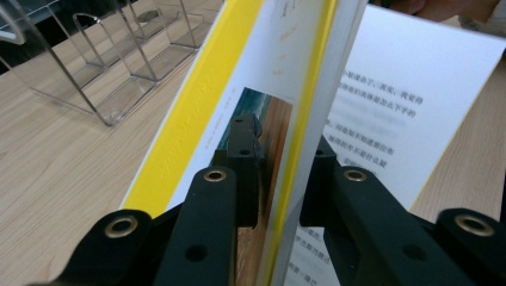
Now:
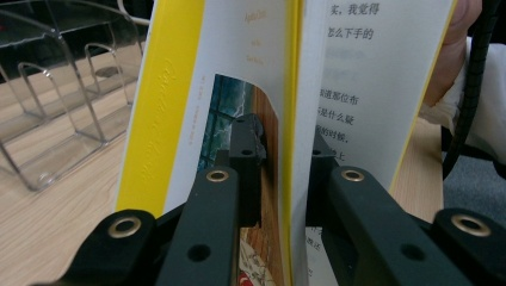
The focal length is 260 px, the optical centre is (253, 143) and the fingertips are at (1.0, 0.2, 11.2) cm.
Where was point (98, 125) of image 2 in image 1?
[149, 66]
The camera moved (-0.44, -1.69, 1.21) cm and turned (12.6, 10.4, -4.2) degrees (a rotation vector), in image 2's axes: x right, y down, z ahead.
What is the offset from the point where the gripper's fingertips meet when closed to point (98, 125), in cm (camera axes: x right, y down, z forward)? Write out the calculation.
In image 1: (149, 66)
Lens distortion: small, but there's too little parallax to triangulate reliably
Estimated depth ~ 28.4 cm
Right of the camera ~ -17.1 cm
Down from the camera ~ -1.9 cm
From the fingertips = (right, down, depth) - fingertips = (-17.1, -1.9, 28.4) - (1.0, 0.2, 11.2) = (-18.1, -2.1, 17.2) cm
Between the fingers? no
